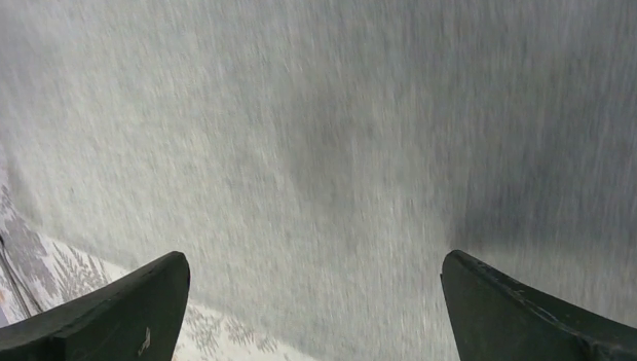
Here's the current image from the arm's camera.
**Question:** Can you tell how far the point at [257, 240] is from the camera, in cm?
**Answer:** Estimated at 22.5 cm.

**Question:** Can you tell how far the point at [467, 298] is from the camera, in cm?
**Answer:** Estimated at 12.2 cm.

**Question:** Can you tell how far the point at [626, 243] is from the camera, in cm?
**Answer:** Estimated at 12.3 cm.

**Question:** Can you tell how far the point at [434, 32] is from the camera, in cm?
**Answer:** Estimated at 13.8 cm.

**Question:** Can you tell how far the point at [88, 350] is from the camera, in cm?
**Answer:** Estimated at 8.3 cm.

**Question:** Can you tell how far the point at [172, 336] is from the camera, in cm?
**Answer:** Estimated at 13.0 cm.

